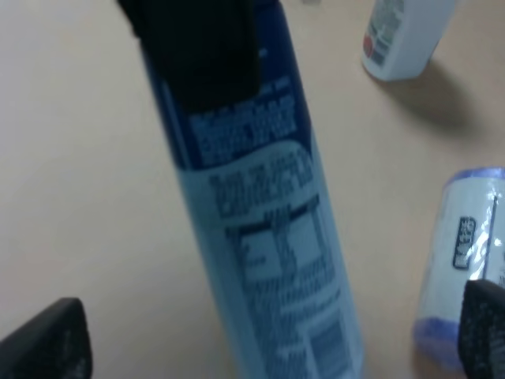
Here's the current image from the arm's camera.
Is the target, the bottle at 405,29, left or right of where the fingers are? right
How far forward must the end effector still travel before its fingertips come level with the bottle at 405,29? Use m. around 0.274 m
